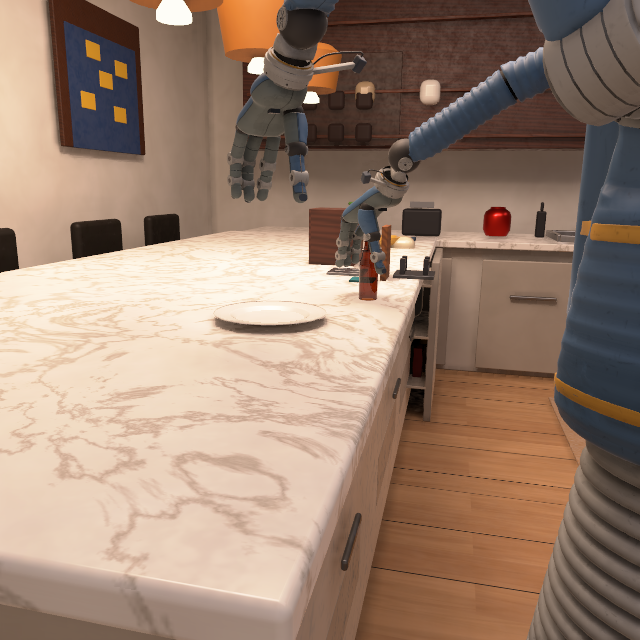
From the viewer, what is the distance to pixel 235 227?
16.712 ft

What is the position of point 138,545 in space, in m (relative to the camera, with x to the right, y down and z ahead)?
(-0.156, 0.193, 0.488)

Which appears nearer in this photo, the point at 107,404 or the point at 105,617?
the point at 105,617

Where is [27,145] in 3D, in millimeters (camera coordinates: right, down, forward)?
(-1479, -882, 2881)

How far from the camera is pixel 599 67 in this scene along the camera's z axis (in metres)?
0.564

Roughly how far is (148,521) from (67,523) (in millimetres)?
72

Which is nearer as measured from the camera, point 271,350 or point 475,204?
point 271,350

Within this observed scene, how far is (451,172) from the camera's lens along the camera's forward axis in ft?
15.027

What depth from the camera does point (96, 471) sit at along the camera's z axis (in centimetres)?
61.3

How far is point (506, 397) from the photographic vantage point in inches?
133.56

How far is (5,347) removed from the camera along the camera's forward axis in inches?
42.21

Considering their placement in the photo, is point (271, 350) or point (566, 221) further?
point (566, 221)

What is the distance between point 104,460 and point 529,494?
207.3 cm

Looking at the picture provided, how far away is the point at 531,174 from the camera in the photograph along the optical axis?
4.450m

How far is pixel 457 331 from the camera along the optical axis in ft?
12.522

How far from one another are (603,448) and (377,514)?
1.278m

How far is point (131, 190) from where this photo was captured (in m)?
3.832

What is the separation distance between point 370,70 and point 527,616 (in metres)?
3.495

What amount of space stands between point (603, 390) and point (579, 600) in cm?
34.9

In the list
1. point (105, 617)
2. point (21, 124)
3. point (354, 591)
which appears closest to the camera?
point (105, 617)

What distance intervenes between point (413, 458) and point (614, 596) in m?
1.830

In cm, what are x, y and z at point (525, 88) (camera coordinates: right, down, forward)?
(44.0, -49.6, 122.1)

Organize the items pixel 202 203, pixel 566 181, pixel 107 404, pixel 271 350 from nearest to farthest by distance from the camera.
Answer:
pixel 107 404 < pixel 271 350 < pixel 566 181 < pixel 202 203
